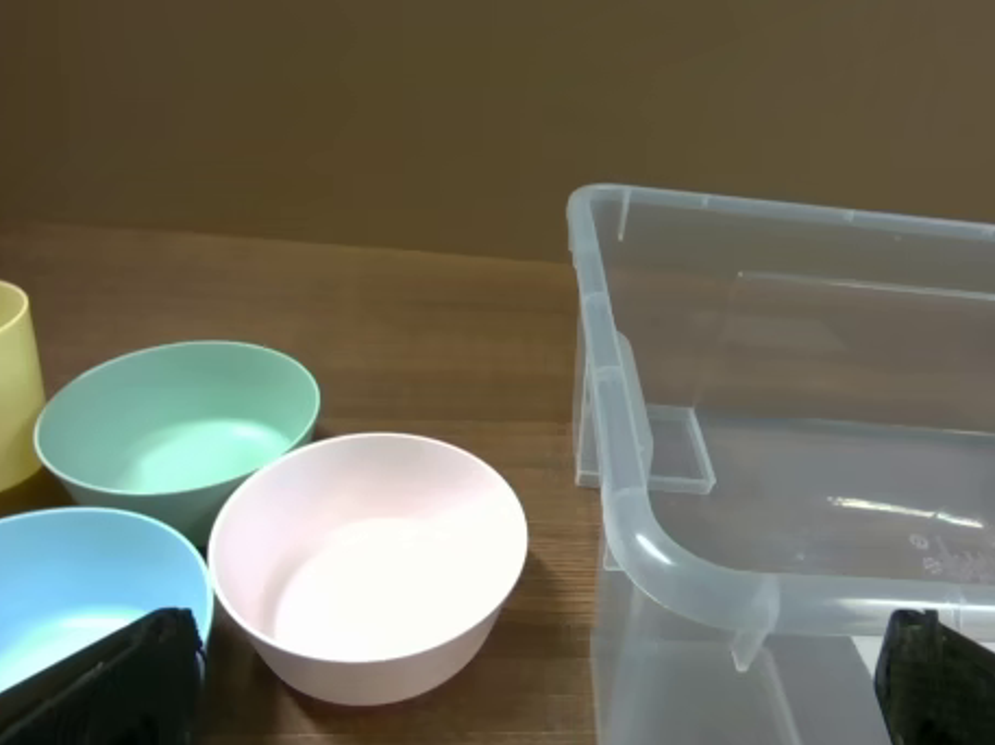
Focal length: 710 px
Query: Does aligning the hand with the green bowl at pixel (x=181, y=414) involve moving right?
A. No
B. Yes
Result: A
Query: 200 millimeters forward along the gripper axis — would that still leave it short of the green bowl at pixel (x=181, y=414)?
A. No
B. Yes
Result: B
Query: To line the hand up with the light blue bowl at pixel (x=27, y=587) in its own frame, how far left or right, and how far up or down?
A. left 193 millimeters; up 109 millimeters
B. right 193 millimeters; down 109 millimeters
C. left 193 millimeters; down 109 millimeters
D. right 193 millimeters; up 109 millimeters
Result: C
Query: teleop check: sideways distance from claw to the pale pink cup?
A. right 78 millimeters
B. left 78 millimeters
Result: B
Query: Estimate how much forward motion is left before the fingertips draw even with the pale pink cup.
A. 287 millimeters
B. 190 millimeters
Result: B
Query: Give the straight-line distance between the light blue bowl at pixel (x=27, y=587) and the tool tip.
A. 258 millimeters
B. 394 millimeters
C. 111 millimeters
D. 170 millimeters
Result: A
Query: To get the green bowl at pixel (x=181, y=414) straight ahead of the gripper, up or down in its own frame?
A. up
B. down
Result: B
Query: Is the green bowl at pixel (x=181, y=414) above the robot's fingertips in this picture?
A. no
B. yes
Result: B
